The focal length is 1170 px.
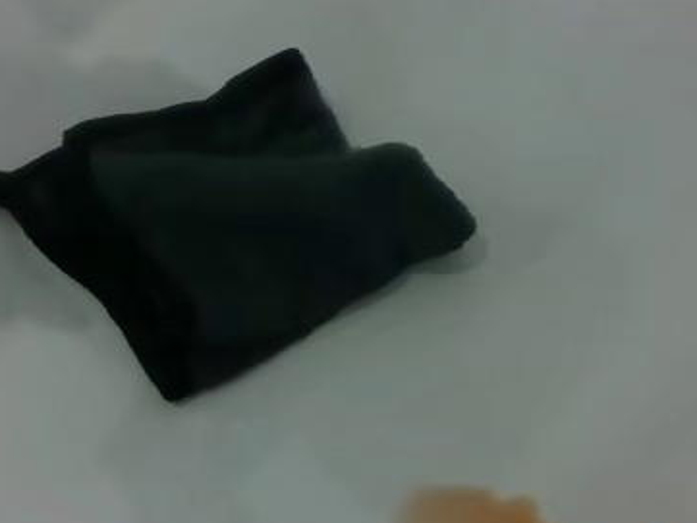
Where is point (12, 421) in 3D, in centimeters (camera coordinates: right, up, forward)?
(-9.1, -4.3, 31.4)

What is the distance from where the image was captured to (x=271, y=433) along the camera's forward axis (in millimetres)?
303

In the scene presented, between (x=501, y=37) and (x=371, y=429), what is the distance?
15.3cm

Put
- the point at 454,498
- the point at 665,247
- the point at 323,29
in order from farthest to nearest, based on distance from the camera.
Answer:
the point at 323,29, the point at 665,247, the point at 454,498

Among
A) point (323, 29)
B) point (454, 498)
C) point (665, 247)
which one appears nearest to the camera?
point (454, 498)

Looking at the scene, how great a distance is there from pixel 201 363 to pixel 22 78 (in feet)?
0.479

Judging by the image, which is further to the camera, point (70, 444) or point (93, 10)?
point (93, 10)

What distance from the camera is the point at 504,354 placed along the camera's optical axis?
311mm

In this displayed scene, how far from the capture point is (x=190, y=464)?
11.80 inches

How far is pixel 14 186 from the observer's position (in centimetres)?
35.1

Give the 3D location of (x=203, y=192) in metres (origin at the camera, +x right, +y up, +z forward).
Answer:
(-0.040, 0.019, 0.323)

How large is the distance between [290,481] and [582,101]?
0.155 meters

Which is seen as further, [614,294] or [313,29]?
[313,29]

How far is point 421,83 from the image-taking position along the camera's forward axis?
1.246 ft

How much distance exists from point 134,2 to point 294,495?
206 mm

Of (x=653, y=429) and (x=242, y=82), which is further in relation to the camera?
(x=242, y=82)

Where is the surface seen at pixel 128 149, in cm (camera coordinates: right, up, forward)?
(-6.4, 3.2, 34.3)

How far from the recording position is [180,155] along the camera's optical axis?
13.05 inches

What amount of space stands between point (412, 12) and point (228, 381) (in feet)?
0.511

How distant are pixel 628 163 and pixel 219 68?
0.138 meters

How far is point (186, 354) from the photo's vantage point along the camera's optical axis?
12.15 inches

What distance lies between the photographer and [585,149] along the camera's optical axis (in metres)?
0.355

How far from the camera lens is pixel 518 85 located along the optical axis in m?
0.375
